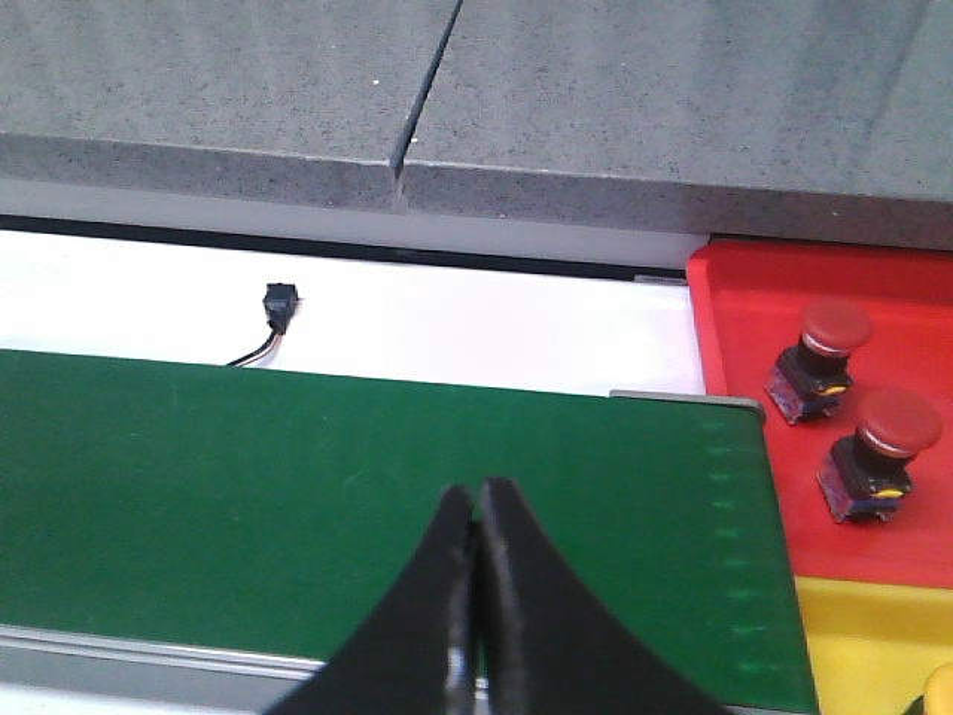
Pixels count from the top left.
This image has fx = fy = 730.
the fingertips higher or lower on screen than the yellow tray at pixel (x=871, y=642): higher
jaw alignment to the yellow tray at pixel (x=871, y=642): right: 19.1 cm, down: 19.4 cm
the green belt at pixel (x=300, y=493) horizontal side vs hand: left
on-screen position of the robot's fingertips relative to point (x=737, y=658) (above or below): above
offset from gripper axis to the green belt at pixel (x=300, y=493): left: 8.5 cm, down: 11.7 cm
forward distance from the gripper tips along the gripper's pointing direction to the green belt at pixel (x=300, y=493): 19.9 cm
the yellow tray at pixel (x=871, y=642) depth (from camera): 36.2 cm
